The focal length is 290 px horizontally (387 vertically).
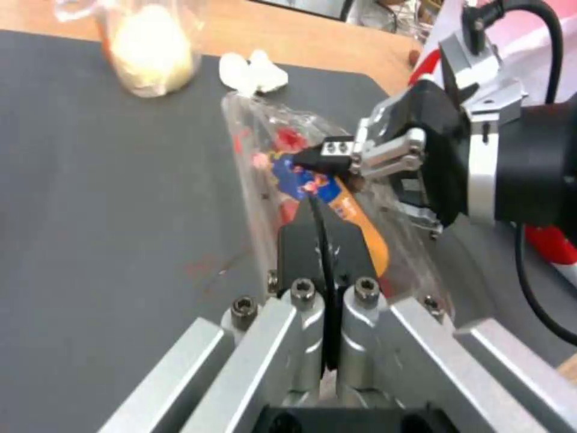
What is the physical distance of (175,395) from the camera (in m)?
0.064

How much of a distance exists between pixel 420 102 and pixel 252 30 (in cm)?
43.7

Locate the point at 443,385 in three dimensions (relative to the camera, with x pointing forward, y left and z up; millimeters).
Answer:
(65, -35, -28)

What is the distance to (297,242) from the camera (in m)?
0.114

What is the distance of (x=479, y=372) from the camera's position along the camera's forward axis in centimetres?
6.5

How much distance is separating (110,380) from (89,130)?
17.3 centimetres

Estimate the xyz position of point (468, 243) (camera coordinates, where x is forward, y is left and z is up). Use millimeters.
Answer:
(275, -171, -17)

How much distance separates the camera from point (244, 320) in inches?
3.58

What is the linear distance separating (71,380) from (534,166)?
0.226m

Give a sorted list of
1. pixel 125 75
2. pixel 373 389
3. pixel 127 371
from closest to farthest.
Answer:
pixel 373 389 → pixel 127 371 → pixel 125 75

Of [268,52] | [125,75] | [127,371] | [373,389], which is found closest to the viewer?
[373,389]

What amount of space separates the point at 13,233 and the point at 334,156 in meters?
0.201

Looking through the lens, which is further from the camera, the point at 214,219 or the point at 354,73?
the point at 354,73

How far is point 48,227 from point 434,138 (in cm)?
22.5

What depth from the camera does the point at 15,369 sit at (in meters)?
0.131

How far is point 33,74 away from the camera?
26.9 cm

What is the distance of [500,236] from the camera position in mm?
295

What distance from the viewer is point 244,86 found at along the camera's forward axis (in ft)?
1.074

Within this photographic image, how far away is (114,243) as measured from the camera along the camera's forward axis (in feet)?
0.600

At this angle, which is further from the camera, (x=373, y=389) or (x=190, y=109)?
(x=190, y=109)

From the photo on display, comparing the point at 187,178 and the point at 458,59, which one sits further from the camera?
the point at 187,178

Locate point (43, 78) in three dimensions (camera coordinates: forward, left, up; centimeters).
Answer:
(26.8, 22.7, 9.8)
